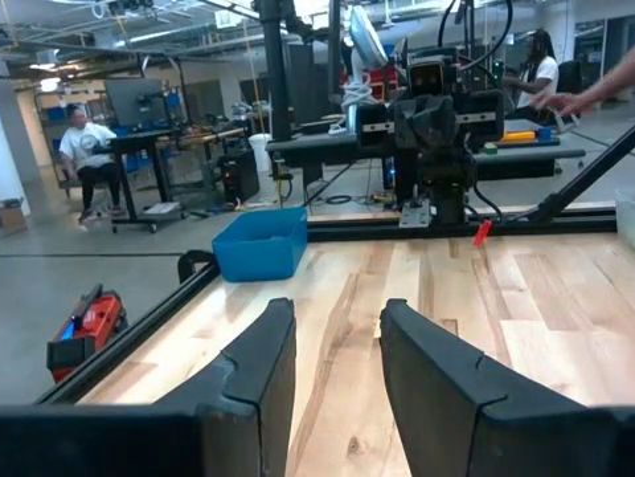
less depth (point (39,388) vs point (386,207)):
point (386,207)
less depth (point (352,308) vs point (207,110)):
point (352,308)
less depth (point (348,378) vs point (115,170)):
point (348,378)
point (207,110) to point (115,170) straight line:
131.6 cm
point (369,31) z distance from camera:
104.7 cm
